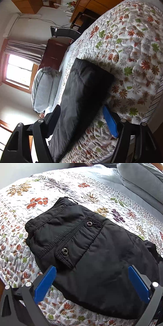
the surface at <101, 169> observed depth (m): 0.678
the floral quilt at <20, 219> or the surface at <93, 242> in front: surface at <93, 242>
depth at the surface at <31, 236> (m): 0.131
measured depth of the surface at <98, 179> (m): 0.554
relative depth the surface at <36, 193> wrt the surface at <47, 297> (m): 0.137
the surface at <66, 276> depth (from camera) (m): 0.130
dist the surface at <98, 179> to the floral quilt at <20, 219> (m): 0.649
